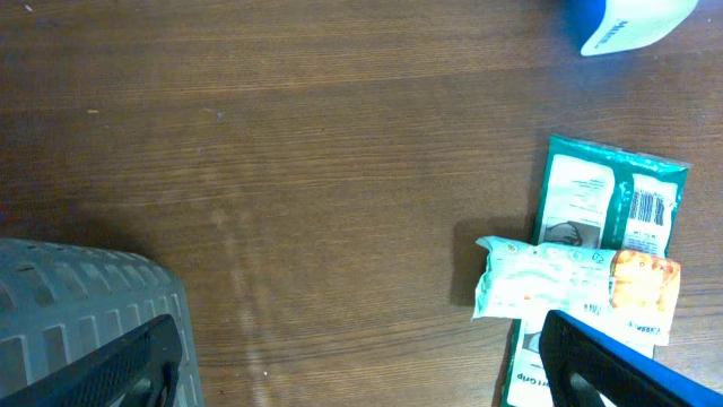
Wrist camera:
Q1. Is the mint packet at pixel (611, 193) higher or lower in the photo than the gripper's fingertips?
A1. The mint packet at pixel (611, 193) is higher in the photo.

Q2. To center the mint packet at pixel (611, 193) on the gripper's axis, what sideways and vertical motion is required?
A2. The sideways and vertical offset from the gripper's axis to the mint packet at pixel (611, 193) is 24.4cm to the right and 7.5cm down.

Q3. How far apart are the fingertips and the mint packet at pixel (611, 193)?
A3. Around 36.0cm to the mint packet at pixel (611, 193).

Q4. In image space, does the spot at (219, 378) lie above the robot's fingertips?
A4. No.

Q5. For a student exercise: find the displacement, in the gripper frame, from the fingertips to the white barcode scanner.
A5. 24.2cm to the right, 7.4cm up and 30.8cm forward, relative to the hand.

